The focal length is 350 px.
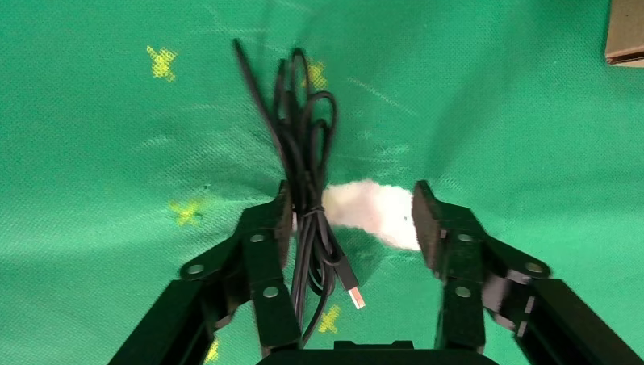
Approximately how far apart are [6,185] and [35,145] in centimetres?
2.2

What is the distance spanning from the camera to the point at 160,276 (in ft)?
0.56

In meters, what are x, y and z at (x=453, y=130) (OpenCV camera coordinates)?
(0.065, -0.026, 0.174)

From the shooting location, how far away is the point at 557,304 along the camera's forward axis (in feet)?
0.29

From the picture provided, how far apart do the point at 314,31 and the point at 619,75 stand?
0.16 metres

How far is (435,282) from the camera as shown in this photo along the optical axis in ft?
0.61

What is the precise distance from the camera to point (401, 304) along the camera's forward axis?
0.19m

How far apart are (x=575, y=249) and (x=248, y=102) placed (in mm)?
192

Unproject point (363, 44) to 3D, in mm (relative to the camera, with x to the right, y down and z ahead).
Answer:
(19, -64, 163)

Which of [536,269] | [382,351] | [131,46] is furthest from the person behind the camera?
[131,46]

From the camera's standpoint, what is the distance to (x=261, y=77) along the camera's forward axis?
0.528 ft

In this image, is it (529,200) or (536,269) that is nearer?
(536,269)

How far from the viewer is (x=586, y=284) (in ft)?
0.64

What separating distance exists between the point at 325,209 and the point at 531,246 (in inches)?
4.55

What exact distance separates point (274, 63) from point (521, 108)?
0.12 metres

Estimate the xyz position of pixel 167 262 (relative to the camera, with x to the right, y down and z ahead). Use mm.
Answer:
(-74, 38, 170)

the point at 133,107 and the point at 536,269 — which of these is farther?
the point at 133,107

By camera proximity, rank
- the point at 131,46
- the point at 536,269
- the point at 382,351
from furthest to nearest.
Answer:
the point at 131,46 > the point at 536,269 > the point at 382,351

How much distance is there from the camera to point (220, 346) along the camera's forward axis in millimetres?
180

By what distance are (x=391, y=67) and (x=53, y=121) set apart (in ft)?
0.50

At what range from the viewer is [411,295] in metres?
0.19

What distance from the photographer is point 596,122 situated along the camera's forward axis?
0.595 feet
